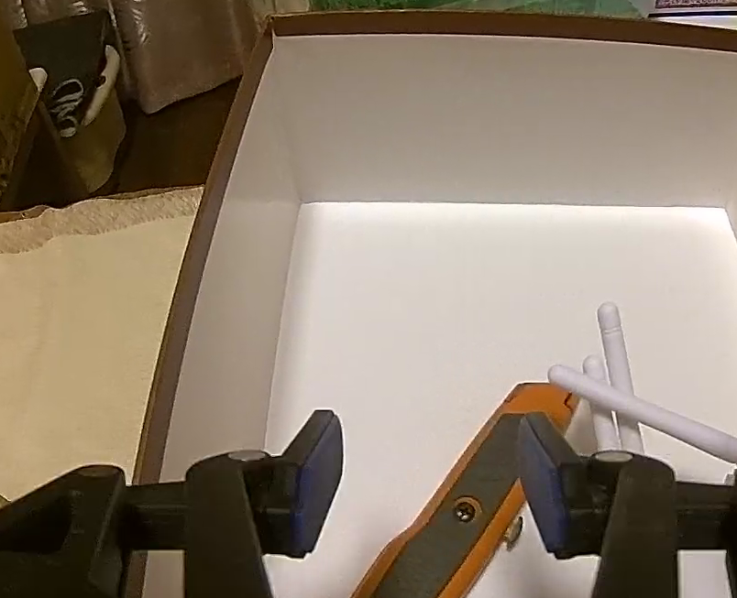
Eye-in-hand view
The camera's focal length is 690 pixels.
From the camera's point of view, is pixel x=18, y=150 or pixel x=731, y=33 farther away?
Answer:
pixel x=18, y=150
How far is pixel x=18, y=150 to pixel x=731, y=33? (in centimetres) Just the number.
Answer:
100.2
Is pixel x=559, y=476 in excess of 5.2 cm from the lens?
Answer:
yes
